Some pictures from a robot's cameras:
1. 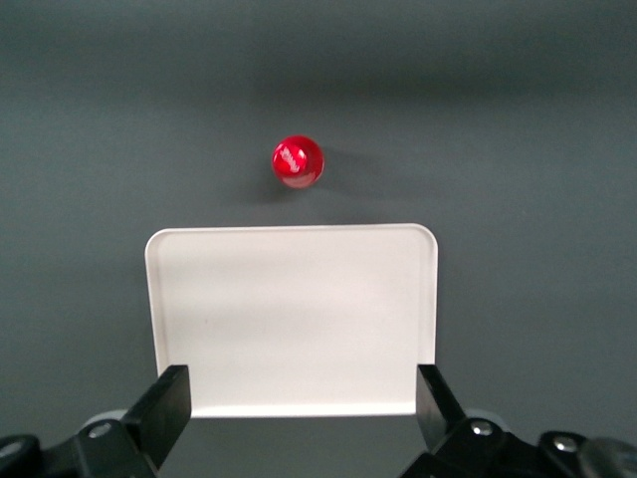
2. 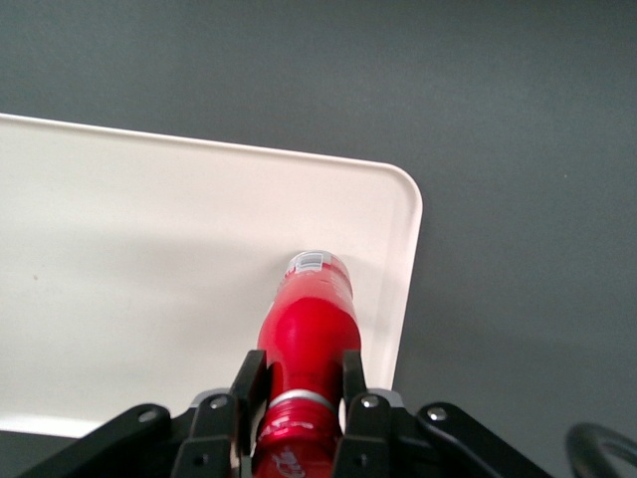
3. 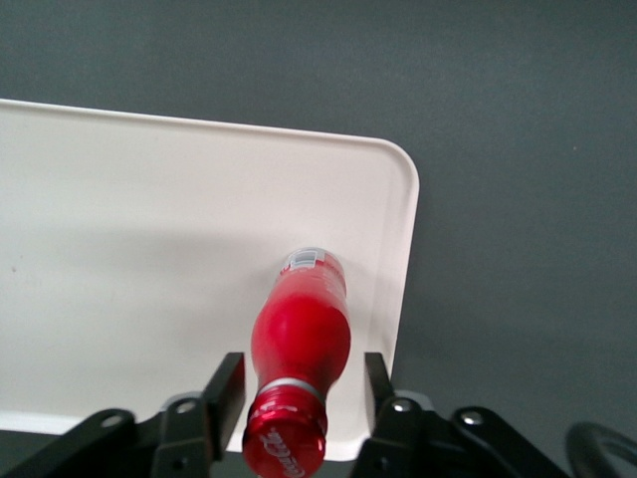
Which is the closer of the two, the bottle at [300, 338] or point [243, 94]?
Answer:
bottle at [300, 338]
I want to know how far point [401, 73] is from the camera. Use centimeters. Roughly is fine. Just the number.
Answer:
28
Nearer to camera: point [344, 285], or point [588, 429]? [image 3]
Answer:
point [344, 285]
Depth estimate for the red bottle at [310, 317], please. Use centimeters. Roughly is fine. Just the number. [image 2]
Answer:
17
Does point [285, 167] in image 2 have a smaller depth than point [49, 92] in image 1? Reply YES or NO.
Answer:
YES.
